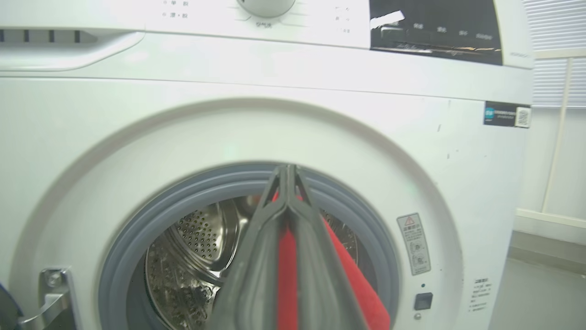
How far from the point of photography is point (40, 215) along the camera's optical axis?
195mm

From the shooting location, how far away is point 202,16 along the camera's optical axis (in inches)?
7.40

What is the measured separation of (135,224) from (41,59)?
0.529 feet

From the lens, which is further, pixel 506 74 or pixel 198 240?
pixel 198 240

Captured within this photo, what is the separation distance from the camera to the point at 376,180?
24.4 centimetres

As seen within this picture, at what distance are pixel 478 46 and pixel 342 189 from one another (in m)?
0.208

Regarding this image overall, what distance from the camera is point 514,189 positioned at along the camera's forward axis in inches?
9.92

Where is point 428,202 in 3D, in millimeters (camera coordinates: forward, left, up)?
(253, -155, -49)

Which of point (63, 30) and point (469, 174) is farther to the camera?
point (469, 174)

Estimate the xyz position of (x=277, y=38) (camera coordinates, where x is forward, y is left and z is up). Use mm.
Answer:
(197, 12, 106)

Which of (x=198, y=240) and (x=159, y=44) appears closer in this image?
(x=159, y=44)

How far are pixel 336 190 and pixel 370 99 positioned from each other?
0.097 meters

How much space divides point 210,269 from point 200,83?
594 millimetres

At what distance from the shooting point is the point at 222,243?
24.87 inches

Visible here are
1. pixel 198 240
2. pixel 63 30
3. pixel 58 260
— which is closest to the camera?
pixel 63 30

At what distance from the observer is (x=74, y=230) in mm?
213

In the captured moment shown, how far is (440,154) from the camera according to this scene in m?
0.231

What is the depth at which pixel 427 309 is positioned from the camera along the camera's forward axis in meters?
0.283

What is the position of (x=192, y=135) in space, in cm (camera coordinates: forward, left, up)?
(21.2, 9.2, 2.2)

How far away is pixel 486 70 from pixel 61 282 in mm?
491

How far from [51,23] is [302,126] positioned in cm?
22.8

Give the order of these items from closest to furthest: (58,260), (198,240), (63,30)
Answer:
(63,30) → (58,260) → (198,240)

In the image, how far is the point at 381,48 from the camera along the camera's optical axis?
212 mm
